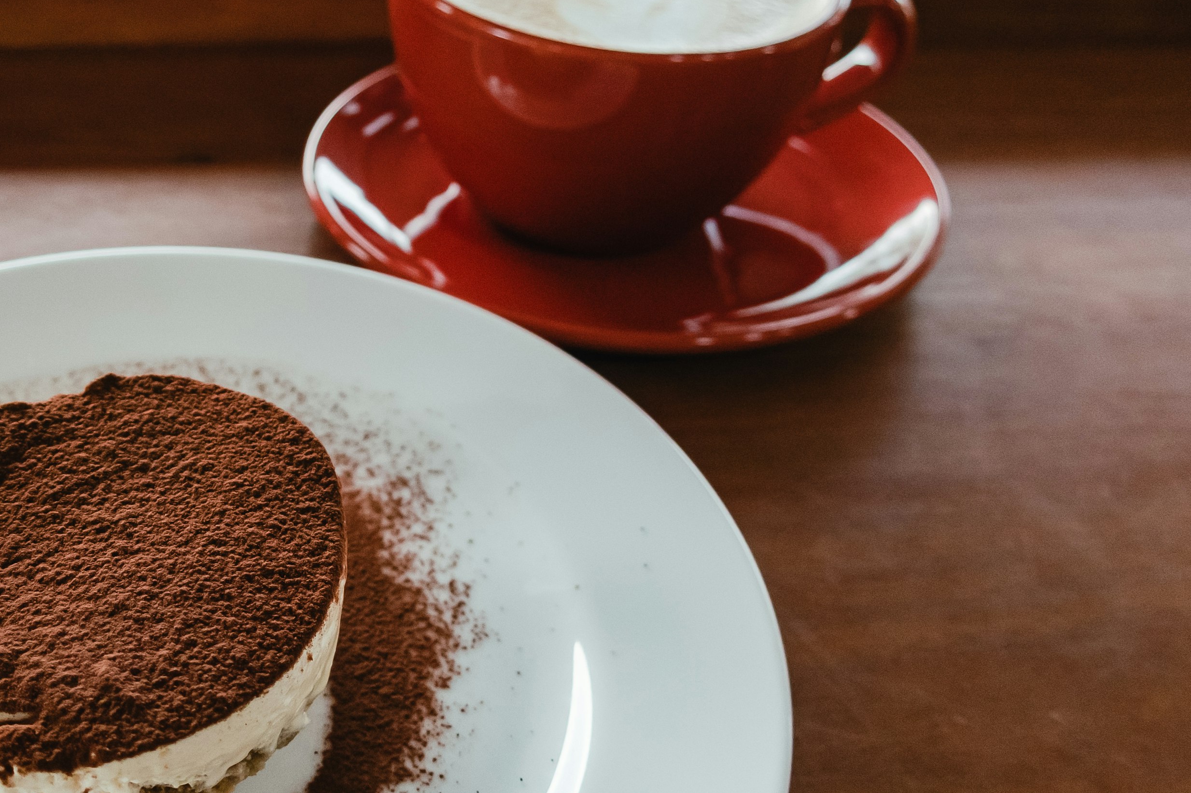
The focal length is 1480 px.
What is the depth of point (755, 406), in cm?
33.2
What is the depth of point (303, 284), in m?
0.329
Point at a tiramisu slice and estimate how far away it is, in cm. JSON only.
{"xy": [99, 598], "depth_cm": 26.4}
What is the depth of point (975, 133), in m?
0.427
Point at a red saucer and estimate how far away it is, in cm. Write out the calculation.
Position in the image: (659, 296)
Edges: (320, 213), (937, 252)
Size in pixels = √((937 - 320)² + (252 - 213)²) = 618 px
Actual size ≈ 15.2 cm
Distance from the camera = focal length · actual size / size in pixels = 1480 · 15.2 / 618 = 36.4 cm
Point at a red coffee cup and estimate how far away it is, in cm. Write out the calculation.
Position in the image: (627, 105)
Edges: (413, 105), (909, 54)
Size in pixels = √((909 - 413)² + (105 - 54)²) = 499 px
Actual size ≈ 11.1 cm
Distance from the camera = focal length · actual size / size in pixels = 1480 · 11.1 / 499 = 32.9 cm
